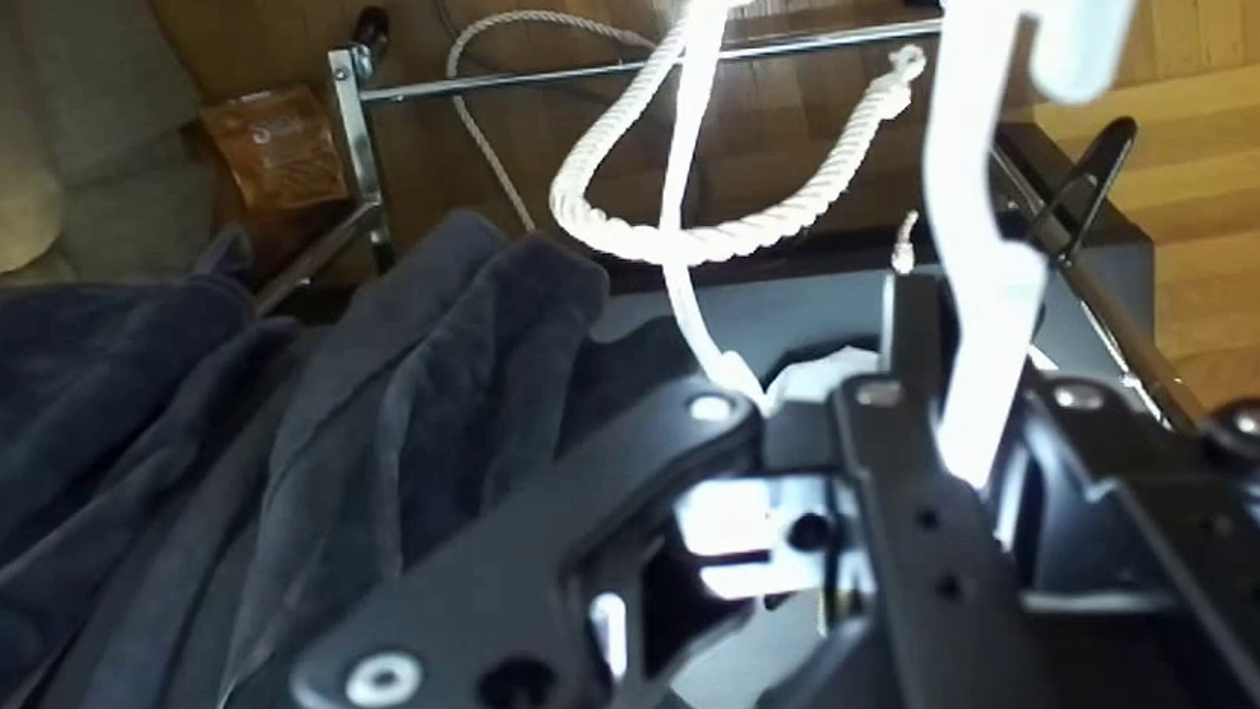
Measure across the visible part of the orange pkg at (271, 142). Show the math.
Actual size ≈ 15.0 cm
Edges: (256, 93), (292, 208)
Size in the image = √((292 - 256)² + (208 - 93)²) = 121 px
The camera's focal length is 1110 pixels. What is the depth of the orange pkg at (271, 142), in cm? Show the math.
Depth = focal length × actual size / size in the image = 1110 × 15.0 / 121 = 137.6 cm
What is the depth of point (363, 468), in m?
0.545
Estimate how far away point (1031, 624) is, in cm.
8.7
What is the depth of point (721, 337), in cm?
98.2
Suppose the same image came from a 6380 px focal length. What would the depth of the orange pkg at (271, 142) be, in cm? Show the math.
Depth = focal length × actual size / size in the image = 6380 × 15.0 / 121 = 790.9 cm
